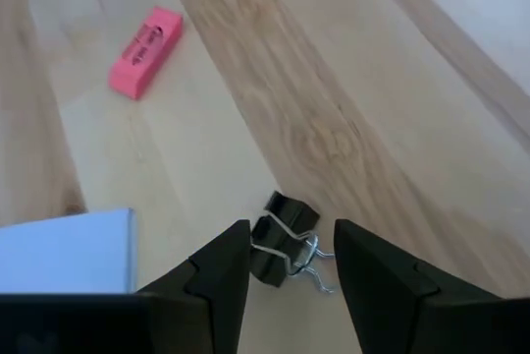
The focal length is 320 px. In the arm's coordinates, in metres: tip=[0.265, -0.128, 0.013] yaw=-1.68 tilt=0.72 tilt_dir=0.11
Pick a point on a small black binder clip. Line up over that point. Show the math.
Small black binder clip: at (281, 239)
Going straight down, the gripper lands at: (297, 239)
Offset right in the picture ≈ -0.005 m
Offset up in the picture ≈ 0.000 m
Picture right, in the arm's axes = (cos(yaw), sin(yaw)) = (cos(-1.68), sin(-1.68)) = (-0.109, -0.994)
Picture up, in the arm's axes = (-sin(yaw), cos(yaw)) = (0.994, -0.109)
Move = offset right * picture right + offset up * picture up = -0.005 * (-0.109, -0.994) + 0.000 * (0.994, -0.109) = (0.001, 0.005) m
New position = tip + move = (0.265, -0.128) + (0.001, 0.005) = (0.266, -0.123) m
Length of the move = sqrt(0.001^2 + 0.005^2) = 0.005 m
Lined up before moving (within 0.02 m)? 0.005 < 0.02, so yes
